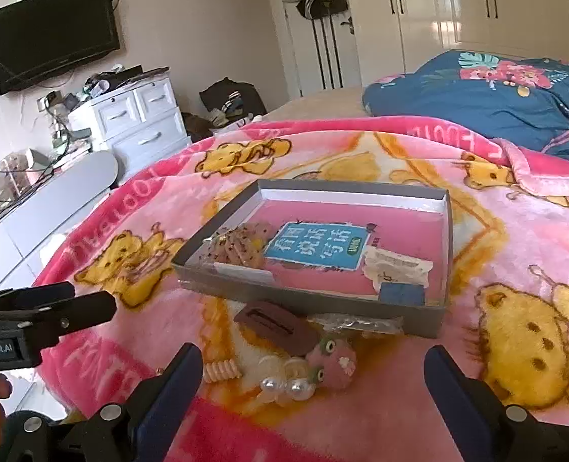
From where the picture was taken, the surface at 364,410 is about 0.20 m away.
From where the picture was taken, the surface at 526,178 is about 0.40 m away.
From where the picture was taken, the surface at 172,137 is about 1.62 m away.
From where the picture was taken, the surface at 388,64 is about 2.33 m away.
